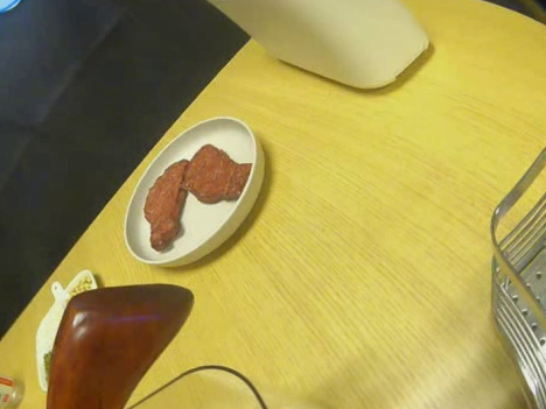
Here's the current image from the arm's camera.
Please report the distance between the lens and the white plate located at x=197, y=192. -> approximately 426 mm
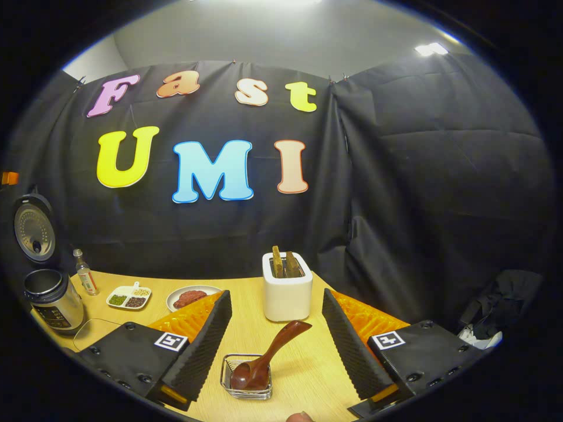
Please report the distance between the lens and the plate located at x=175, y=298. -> approximately 502 mm
